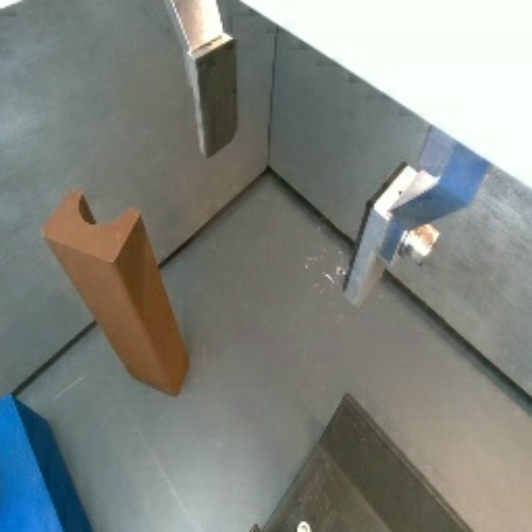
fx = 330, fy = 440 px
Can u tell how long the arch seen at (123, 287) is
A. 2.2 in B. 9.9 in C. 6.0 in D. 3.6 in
C
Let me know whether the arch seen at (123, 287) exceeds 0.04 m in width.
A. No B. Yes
B
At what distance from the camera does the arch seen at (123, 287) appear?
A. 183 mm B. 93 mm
A
